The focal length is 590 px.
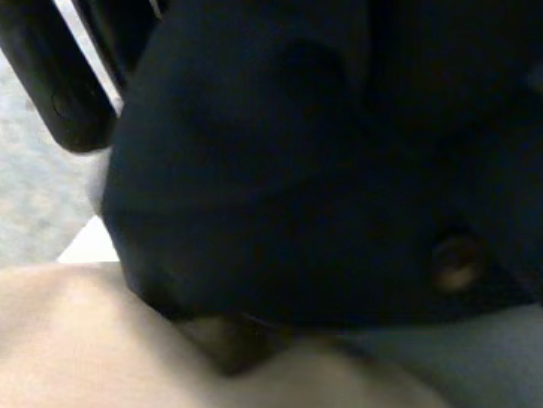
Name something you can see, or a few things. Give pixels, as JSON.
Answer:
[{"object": "dark cloth", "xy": [361, 84]}]

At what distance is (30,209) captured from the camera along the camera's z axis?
0.47 metres

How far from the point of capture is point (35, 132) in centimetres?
45.8

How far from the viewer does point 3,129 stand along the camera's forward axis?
1.468ft

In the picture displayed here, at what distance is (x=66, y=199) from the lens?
0.48m
